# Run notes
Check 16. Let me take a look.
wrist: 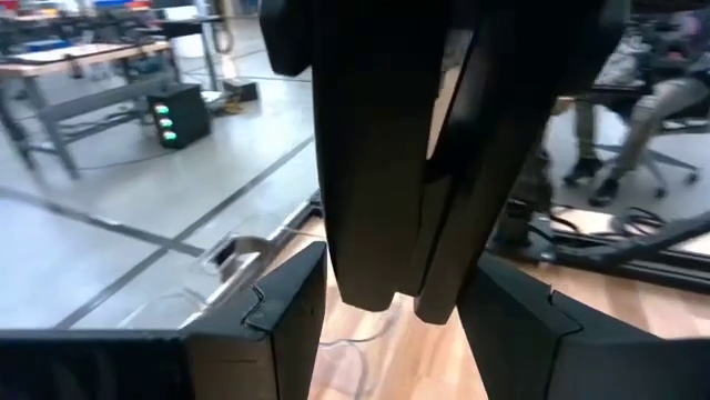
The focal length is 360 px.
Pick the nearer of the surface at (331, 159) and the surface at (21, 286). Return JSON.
{"answer": "surface at (331, 159)"}

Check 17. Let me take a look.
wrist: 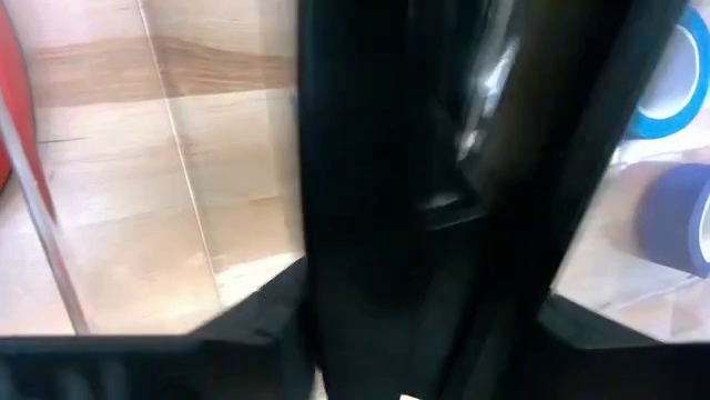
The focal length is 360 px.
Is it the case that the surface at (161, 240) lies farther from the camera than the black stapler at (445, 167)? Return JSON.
{"answer": true}

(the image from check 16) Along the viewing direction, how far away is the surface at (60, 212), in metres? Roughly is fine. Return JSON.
{"answer_m": 2.5}

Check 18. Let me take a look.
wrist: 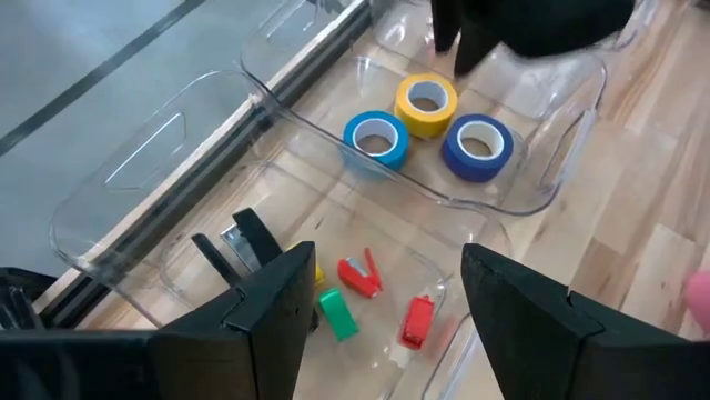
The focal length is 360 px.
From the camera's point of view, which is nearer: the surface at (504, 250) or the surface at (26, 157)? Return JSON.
{"answer": "surface at (504, 250)"}

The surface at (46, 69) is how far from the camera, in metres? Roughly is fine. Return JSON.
{"answer_m": 1.6}

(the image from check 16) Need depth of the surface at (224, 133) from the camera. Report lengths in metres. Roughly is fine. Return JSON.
{"answer_m": 3.8}

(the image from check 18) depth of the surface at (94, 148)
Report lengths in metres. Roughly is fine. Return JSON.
{"answer_m": 1.4}

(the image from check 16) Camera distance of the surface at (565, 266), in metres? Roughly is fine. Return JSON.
{"answer_m": 0.6}

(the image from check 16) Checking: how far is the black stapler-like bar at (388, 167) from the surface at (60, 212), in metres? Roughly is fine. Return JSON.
{"answer_m": 3.2}

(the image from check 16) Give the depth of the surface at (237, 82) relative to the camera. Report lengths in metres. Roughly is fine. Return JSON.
{"answer_m": 4.6}

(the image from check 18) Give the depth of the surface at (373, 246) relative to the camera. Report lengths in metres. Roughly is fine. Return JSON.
{"answer_m": 0.3}

